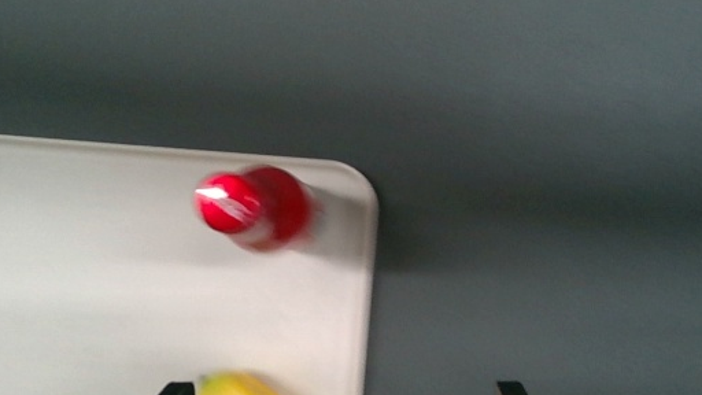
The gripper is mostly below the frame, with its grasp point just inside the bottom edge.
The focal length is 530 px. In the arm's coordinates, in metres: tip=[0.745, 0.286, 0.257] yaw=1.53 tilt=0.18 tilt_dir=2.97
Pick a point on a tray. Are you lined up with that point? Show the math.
Tray: at (84, 292)
Spot straight below the gripper: (354, 298)
Error right in the image ≈ -0.208 m
Error up in the image ≈ 0.008 m
Image right, in the arm's axes = (cos(yaw), sin(yaw)) = (cos(1.53), sin(1.53)) = (0.041, 0.999)
Image up, in the arm's axes = (-sin(yaw), cos(yaw)) = (-0.999, 0.041)
Move = error right × image right + error up × image up = -0.208 × (0.041, 0.999) + 0.008 × (-0.999, 0.041) = (-0.017, -0.207) m
Target = tip + move = (0.745, 0.286) + (-0.017, -0.207) = (0.728, 0.079) m
Distance to move = √((-0.017)² + (-0.207)²) = 0.208 m
Lined up (within 0.02 m)? 0.208 ≥ 0.02, so no
